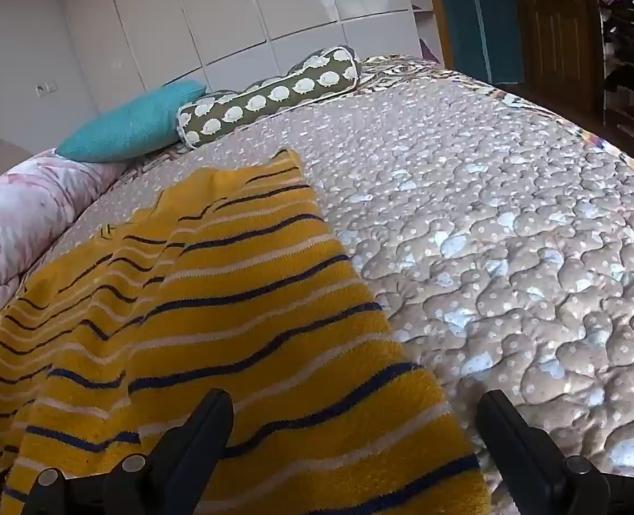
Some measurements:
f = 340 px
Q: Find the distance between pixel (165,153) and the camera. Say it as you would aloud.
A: Eighty-eight centimetres.
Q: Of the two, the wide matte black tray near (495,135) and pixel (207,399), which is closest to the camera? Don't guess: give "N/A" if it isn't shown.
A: N/A
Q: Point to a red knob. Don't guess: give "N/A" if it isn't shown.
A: N/A
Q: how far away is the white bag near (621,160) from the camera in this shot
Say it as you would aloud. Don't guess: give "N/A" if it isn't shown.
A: N/A
